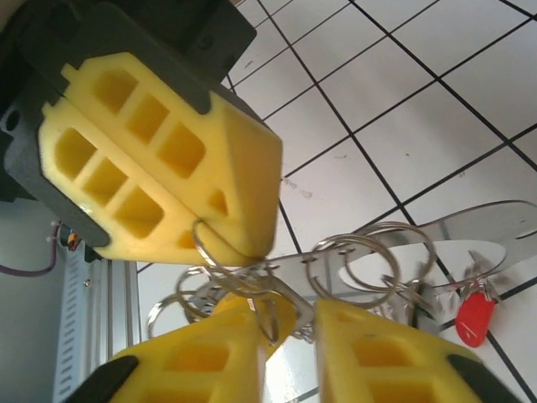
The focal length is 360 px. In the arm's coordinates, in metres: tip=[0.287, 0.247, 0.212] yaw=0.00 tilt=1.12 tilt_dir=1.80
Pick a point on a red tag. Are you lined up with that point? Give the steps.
Red tag: pixel (476, 316)
Where the gripper would land, going straight down: (420, 388)
Gap right in the picture ≈ 0.046 m
Gap up in the picture ≈ 0.040 m
Picture right, in the arm's axes = (cos(yaw), sin(yaw)) = (cos(0.00), sin(0.00)) = (1.000, 0.000)
Picture up, in the arm's axes = (-sin(yaw), cos(yaw)) = (0.000, 1.000)
Move = gap right · picture right + gap up · picture up = 0.046 · (1.000, 0.000) + 0.040 · (0.000, 1.000) = (0.046, 0.040) m
Target = tip + move = (0.287, 0.247) + (0.046, 0.040) = (0.333, 0.287) m
Length of the move = √(0.046² + 0.040²) = 0.061 m
Lined up (within 0.02 m)? 0.061 ≥ 0.02, so no
